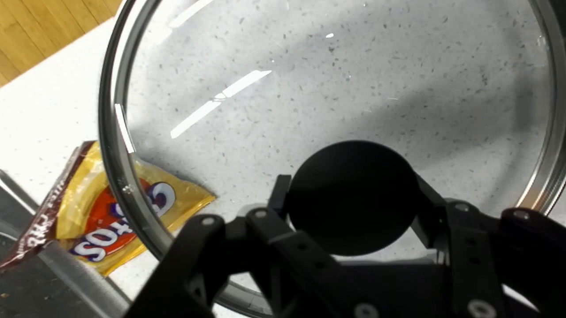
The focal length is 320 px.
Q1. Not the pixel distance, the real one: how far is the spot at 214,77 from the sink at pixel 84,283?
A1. 24.7 cm

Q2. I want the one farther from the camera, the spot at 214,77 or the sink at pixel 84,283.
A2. the sink at pixel 84,283

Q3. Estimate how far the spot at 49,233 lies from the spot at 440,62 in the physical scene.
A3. 26.7 cm

